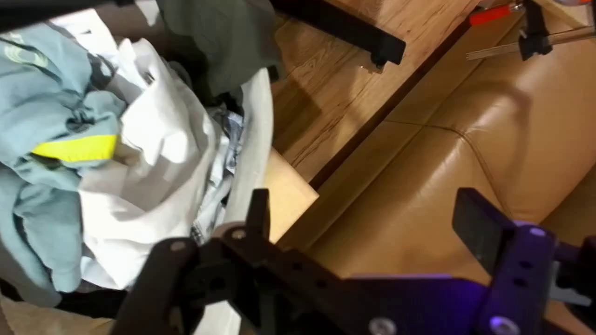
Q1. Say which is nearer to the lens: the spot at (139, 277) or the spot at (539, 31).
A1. The spot at (139, 277)

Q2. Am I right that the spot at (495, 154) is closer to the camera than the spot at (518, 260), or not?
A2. No

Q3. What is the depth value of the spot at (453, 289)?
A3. 92 mm

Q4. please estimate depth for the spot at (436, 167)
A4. 850 mm

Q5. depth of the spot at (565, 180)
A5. 1043 mm

